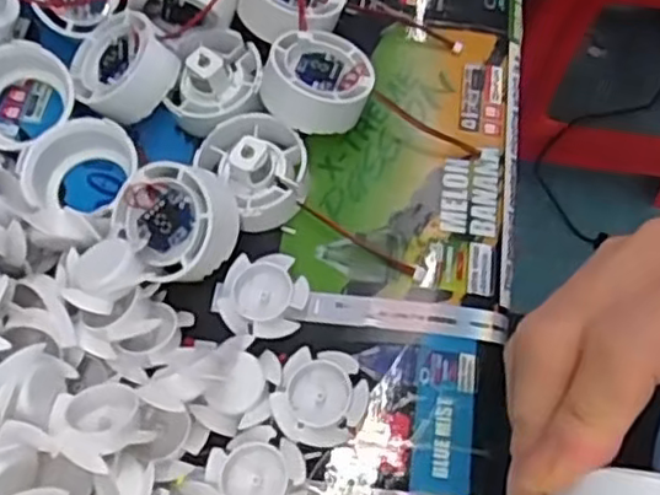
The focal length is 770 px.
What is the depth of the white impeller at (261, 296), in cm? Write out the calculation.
Edge pixels: (213, 296), (309, 296)
Physical span ≈ 4.4 cm
Apparent span = 309 - 213 = 96 px
Distance from the camera = focal length × physical span / apparent span = 770 × 4.4 / 96 = 35.3 cm
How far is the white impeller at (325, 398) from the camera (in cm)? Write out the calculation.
Edge pixels: (269, 398), (368, 398)
Physical span ≈ 4.3 cm
Apparent span = 368 - 269 = 99 px
Distance from the camera = focal length × physical span / apparent span = 770 × 4.3 / 99 = 33.4 cm
